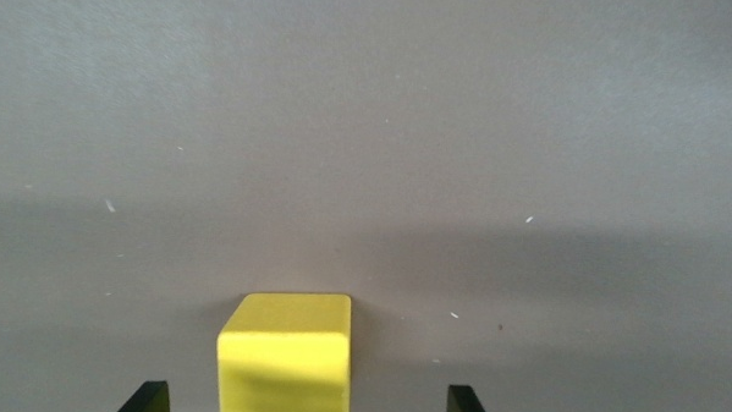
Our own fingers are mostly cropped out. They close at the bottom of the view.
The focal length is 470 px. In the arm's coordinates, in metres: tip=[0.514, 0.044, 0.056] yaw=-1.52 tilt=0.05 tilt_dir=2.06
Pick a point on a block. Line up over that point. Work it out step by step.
Block: at (282, 347)
Where the gripper would land: (317, 374)
Error right in the image ≈ -0.014 m
Error up in the image ≈ 0.010 m
Image right, in the arm's axes = (cos(yaw), sin(yaw)) = (cos(-1.52), sin(-1.52)) = (0.051, -0.999)
Image up, in the arm's axes = (-sin(yaw), cos(yaw)) = (0.999, 0.051)
Move = error right * image right + error up * image up = -0.014 * (0.051, -0.999) + 0.010 * (0.999, 0.051) = (0.009, 0.014) m
Goal = tip + move = (0.514, 0.044) + (0.009, 0.014) = (0.523, 0.058) m
Distance to move = sqrt(0.009^2 + 0.014^2) = 0.017 m
Already lined up (within 0.02 m)? 0.017 < 0.02, so yes
